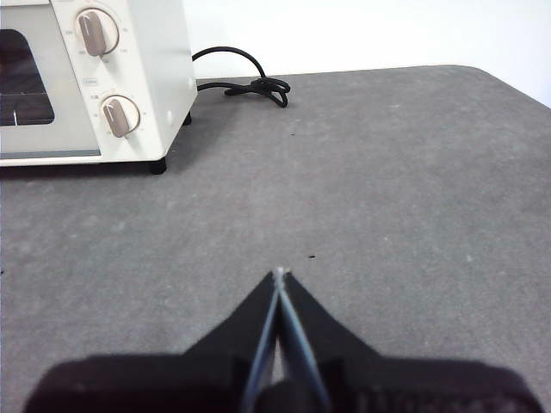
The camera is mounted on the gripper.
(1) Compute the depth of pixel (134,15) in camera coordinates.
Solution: The depth is 0.342 meters.
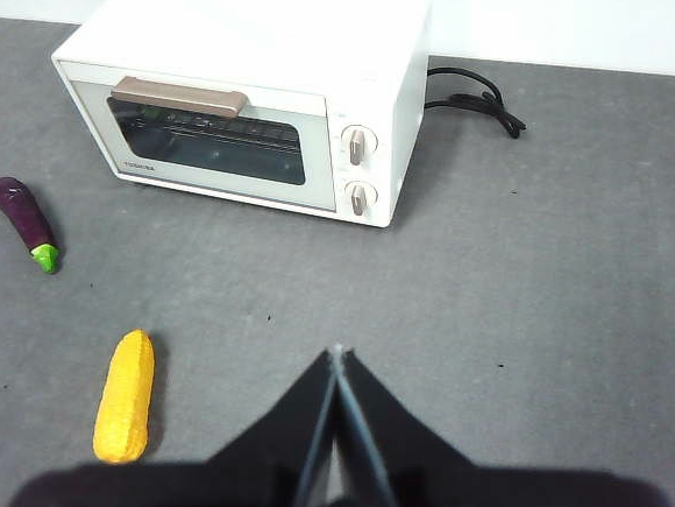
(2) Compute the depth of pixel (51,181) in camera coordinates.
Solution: The depth is 0.718 meters.
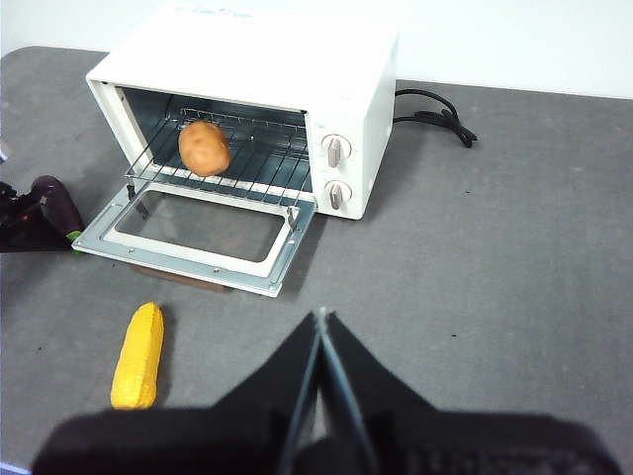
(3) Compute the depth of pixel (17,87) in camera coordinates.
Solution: The depth is 0.913 meters.
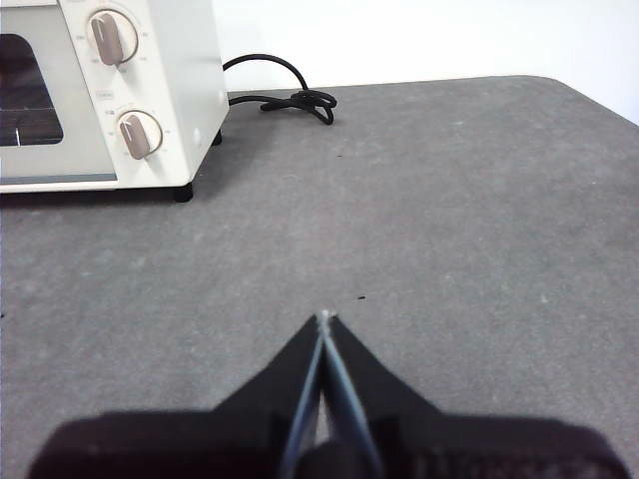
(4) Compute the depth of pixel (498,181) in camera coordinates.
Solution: The depth is 0.453 meters.
